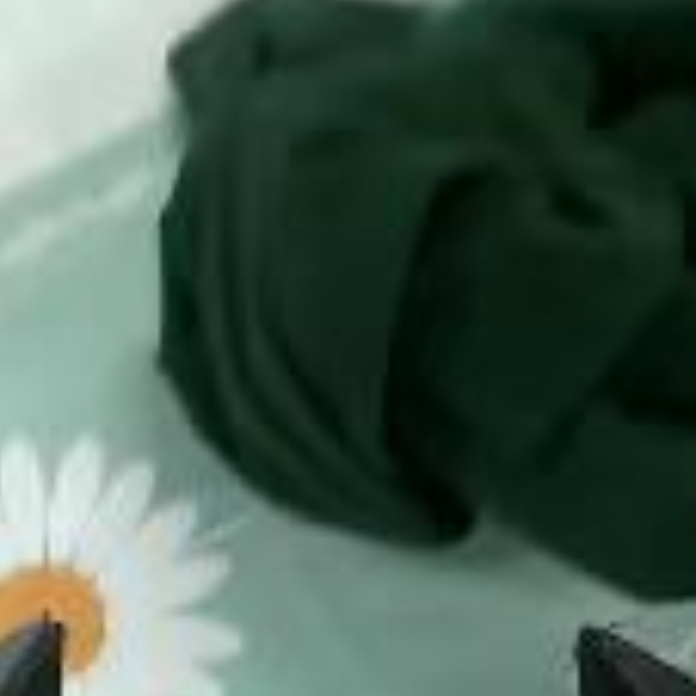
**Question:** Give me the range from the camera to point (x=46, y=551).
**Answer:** Depth: 45.8 cm.

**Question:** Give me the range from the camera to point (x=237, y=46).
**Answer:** Point (x=237, y=46) sits about 48.1 cm away.

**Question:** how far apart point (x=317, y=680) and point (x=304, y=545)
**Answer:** 4.4 cm or so.

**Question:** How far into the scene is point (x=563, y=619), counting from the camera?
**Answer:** It's 48.5 cm away.

